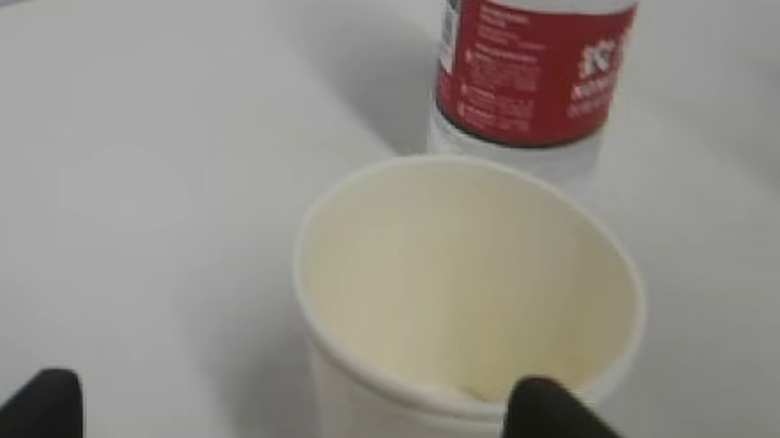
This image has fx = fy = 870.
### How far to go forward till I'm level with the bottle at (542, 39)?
16.8 cm

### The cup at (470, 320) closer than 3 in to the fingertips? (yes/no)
No

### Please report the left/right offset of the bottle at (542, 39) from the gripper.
Right: 7.7 cm

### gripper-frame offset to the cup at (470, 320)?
Right: 4.6 cm / down: 4.3 cm / forward: 10.0 cm

